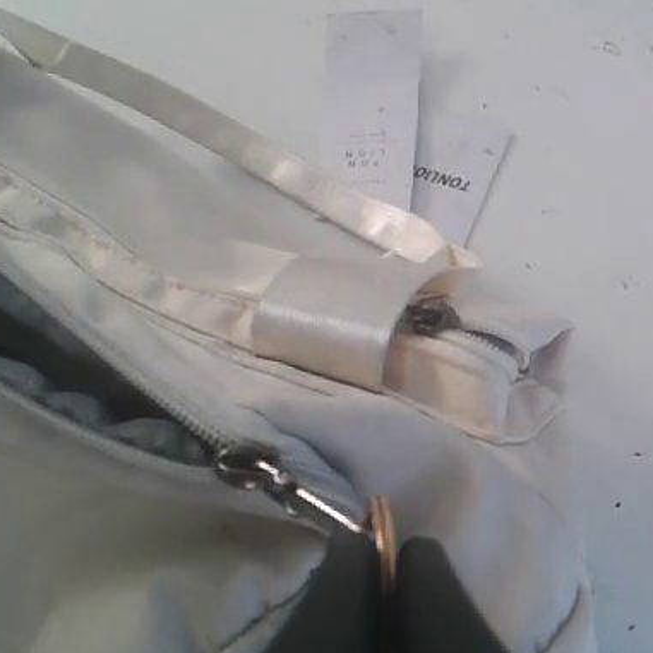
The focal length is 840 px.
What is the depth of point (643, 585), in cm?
33.1
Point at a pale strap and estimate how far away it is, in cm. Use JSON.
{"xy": [400, 232], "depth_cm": 39.3}
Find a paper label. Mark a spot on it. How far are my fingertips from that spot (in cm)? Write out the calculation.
Where the fingertips would meet: at (385, 599), depth ≈ 12.0 cm
Paper label: at (374, 47), depth ≈ 42.4 cm
Ahead = object depth - fingertip depth = 42.4 - 12.0 = 30.4 cm
Right of the fingertips ≈ -0.7 cm
Down from the fingertips ≈ -19.6 cm
Total distance = √(ahead² + right² + down²) = √(30.4² + (-0.7)² + (-19.6)²) = 36.2 cm
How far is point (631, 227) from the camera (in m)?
0.378
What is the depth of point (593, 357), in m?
0.362
